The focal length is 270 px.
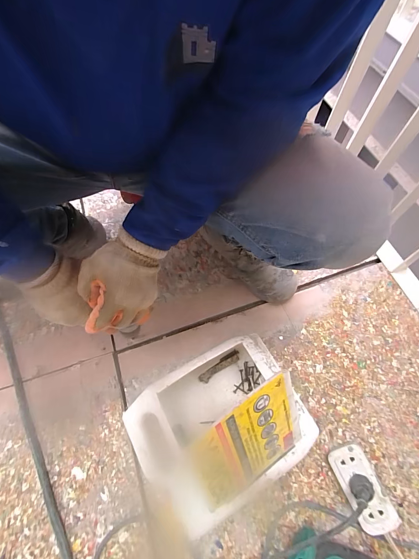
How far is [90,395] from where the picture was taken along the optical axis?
506 mm

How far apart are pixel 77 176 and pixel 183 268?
12.27 inches

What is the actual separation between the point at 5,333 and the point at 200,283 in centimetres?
40.6

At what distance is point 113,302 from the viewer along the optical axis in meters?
0.322

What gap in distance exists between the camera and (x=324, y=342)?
1.865 feet

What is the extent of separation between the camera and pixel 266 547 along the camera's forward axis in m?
0.420

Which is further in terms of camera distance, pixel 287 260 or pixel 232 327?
pixel 232 327

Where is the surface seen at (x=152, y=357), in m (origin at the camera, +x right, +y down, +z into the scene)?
(-0.115, 0.155, 0.547)

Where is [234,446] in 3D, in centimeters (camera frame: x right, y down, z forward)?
(2.9, 19.9, 32.6)

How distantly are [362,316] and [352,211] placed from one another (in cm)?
42.9

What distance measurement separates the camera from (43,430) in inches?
18.78

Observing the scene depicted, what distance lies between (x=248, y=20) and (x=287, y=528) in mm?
618

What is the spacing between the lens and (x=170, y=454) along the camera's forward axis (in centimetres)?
39.6

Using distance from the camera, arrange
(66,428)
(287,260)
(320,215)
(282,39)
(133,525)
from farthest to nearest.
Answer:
(66,428), (133,525), (287,260), (320,215), (282,39)

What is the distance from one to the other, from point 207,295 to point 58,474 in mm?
407

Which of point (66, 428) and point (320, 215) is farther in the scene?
point (66, 428)

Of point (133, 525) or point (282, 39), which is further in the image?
point (133, 525)

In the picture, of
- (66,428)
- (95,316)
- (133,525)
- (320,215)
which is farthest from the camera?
(66,428)

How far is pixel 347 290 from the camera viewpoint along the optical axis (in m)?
0.621

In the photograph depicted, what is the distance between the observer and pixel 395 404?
51.8 centimetres

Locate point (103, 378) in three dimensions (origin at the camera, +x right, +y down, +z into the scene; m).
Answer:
(-0.202, 0.189, 0.522)

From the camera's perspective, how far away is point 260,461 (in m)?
0.370

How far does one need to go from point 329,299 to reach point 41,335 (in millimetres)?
613
